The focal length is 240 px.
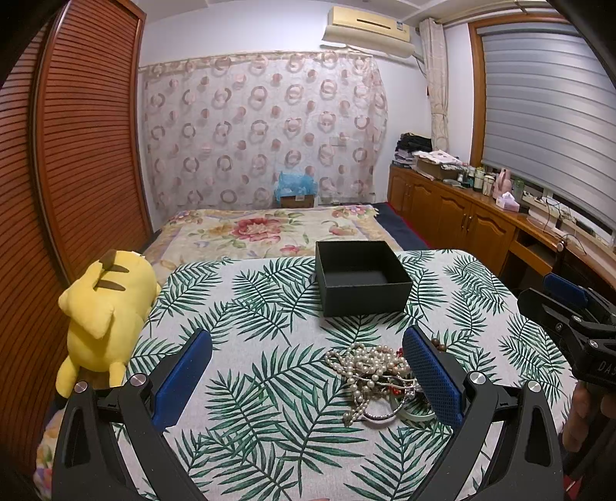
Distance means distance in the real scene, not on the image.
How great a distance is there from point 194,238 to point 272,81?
5.169 feet

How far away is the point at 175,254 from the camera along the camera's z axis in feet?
3.102

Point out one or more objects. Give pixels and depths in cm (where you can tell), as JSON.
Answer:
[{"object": "leaf-print table", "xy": [270, 320], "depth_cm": 32.6}, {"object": "open black box", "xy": [361, 278], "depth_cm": 41.4}, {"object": "silver bangle", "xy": [379, 414]}, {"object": "flowered cover", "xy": [266, 231], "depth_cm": 125.1}, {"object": "yellow plush toy", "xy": [104, 312]}, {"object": "pearl necklace", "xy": [365, 364]}]

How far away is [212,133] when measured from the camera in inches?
69.29

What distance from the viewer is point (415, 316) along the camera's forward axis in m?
0.332

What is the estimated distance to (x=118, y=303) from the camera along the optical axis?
1.481 ft

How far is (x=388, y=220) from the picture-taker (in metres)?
1.416

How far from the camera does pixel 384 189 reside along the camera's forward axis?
2339mm

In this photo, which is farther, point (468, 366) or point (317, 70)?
point (317, 70)

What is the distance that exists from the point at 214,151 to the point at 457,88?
92.67 inches

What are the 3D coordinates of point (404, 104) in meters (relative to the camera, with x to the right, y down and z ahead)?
(0.979, -1.607, 1.868)

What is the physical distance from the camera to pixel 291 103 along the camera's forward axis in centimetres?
177.2

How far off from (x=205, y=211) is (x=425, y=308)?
1419 millimetres

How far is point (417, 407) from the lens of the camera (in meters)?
0.206

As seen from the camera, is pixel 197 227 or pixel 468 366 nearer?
pixel 468 366

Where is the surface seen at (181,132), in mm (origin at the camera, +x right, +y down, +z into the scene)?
(-1139, -1166, 1675)

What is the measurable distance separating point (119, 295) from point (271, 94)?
1.994 m

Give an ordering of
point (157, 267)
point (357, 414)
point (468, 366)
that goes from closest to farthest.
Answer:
1. point (357, 414)
2. point (468, 366)
3. point (157, 267)
